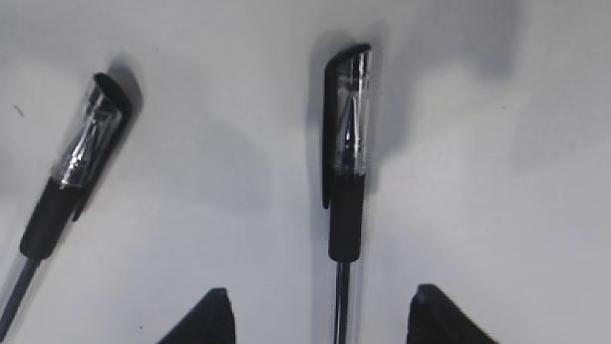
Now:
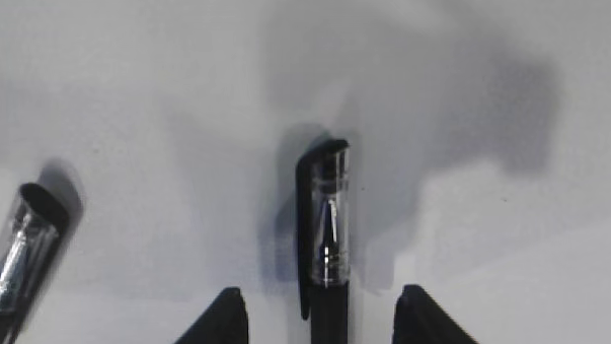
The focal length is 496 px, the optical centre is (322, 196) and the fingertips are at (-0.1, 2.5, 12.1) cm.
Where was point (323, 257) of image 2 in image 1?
[344, 149]
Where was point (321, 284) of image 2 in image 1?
[342, 174]
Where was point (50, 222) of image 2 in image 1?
[117, 108]
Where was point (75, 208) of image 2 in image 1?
[137, 101]
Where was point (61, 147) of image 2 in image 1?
[127, 42]
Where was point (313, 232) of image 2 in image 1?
[337, 126]
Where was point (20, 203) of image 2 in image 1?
[94, 87]
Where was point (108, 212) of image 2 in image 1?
[165, 105]
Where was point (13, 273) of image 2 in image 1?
[84, 150]
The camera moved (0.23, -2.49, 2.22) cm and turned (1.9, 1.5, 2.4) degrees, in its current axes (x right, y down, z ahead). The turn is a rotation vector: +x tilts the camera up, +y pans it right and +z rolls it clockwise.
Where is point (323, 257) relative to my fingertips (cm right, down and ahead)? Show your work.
Match in image 1: (344, 149)
Lens distortion: small
With the camera's turn undone = (344, 149) rotated by (-1.9, -1.5, -2.4) degrees = (329, 165)
Parallax in y = 165 - 257 = -92 px
Pixels from centre = 165 - 196 = -31 px
Depth = (focal length · move down - pixels from centre · move ahead) / parallax = (496 · (-2.49) - (-31) · 2.22) / (-92) = (-1235.04 - (-68.82)) / (-92) = -1166.22 / (-92) = 12.7 cm
Right of the camera = (x - centre x) · depth / focal length = (323 - 322) · 12.7 / 496 = 0.0 cm
Down from the camera = (y - centre y) · depth / focal length = (257 - 196) · 12.7 / 496 = 1.6 cm
From the fingertips = (right, down, depth) - fingertips = (0.0, 1.6, 12.7) - (-0.1, 2.5, 12.1) = (0.1, -0.9, 0.6) cm
Is that point where the fingertips would close? maybe
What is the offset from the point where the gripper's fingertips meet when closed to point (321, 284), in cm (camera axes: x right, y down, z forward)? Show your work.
Match in image 1: (342, 174)
Lens distortion: small
With the camera's turn undone = (342, 174) rotated by (-1.9, -1.5, -2.4) degrees = (328, 190)
Parallax in y = 190 - 284 = -94 px
Pixels from centre = 190 - 196 = -6 px
Depth = (focal length · move down - pixels from centre · move ahead) / parallax = (496 · (-2.49) - (-6) · 2.22) / (-94) = (-1235.04 - (-13.32)) / (-94) = -1221.72 / (-94) = 13.0 cm
Right of the camera = (x - centre x) · depth / focal length = (321 - 322) · 13.0 / 496 = 0.0 cm
Down from the camera = (y - centre y) · depth / focal length = (284 - 196) · 13.0 / 496 = 2.3 cm
From the fingertips = (right, down, depth) - fingertips = (0.0, 2.3, 13.0) - (-0.1, 2.5, 12.1) = (0.1, -0.2, 0.9) cm
Is that point where the fingertips would close? maybe
